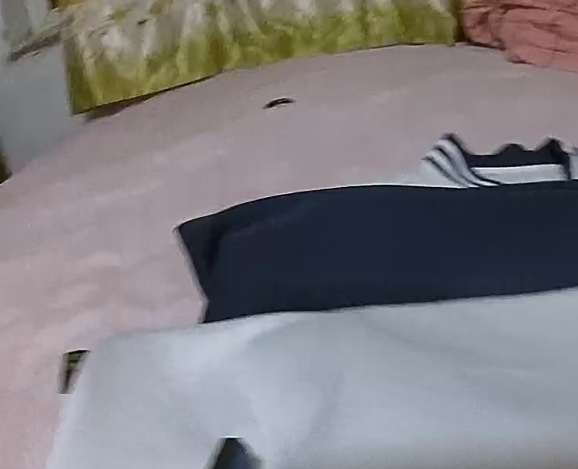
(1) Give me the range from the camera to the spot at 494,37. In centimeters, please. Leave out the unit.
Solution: 112.7
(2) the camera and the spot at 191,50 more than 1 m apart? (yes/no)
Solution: Yes.
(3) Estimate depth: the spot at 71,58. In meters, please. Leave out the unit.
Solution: 1.201
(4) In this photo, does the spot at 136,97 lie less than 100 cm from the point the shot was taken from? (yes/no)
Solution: No.
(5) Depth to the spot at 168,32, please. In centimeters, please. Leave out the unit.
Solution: 124.3
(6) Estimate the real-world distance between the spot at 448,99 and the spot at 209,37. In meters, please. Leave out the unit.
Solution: 0.837
